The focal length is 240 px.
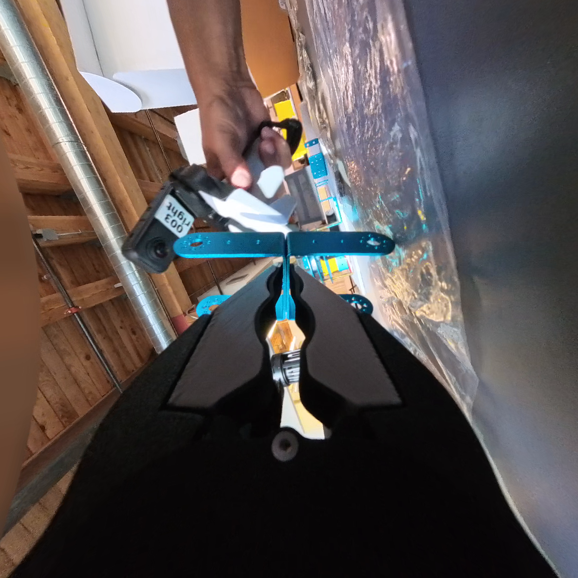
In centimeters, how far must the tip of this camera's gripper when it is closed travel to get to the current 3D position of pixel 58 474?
268.5

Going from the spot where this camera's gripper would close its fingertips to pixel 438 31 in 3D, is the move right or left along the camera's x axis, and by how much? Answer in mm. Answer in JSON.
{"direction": "right", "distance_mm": 35}

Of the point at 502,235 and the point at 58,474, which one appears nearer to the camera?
the point at 502,235

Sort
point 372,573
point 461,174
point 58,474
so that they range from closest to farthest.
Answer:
point 372,573
point 461,174
point 58,474

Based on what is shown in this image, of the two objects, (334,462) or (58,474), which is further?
(58,474)

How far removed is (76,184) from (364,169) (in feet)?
10.417

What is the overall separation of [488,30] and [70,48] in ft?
13.769

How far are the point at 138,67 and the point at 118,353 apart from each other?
316.6cm

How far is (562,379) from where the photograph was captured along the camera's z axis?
0.164ft

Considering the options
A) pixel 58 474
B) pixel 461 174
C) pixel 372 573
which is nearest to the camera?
pixel 372 573

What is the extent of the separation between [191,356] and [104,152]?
11.744ft

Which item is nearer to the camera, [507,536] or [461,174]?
[507,536]

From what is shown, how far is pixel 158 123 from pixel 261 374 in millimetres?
5907

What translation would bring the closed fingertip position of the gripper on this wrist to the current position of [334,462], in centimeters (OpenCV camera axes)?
(0.9, 5.0, -10.4)

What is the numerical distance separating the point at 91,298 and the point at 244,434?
3.053 m

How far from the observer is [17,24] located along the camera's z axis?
208.3 cm

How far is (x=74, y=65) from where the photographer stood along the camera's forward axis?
2521mm

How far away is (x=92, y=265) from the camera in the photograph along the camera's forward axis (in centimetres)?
282.6

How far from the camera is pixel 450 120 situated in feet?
0.202

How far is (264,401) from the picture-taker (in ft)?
0.239

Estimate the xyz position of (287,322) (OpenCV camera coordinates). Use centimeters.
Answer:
(-2.3, 39.9, 291.0)

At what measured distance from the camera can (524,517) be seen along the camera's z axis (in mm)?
83

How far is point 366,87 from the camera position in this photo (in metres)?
0.116

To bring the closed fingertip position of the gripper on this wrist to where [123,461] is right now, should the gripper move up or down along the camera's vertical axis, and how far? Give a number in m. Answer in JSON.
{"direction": "down", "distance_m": 0.052}

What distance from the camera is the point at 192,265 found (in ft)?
13.966

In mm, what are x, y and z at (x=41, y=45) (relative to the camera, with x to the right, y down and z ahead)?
(-2433, -2397, 2388)

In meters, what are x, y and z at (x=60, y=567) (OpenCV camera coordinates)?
(-0.035, 0.043, 0.038)
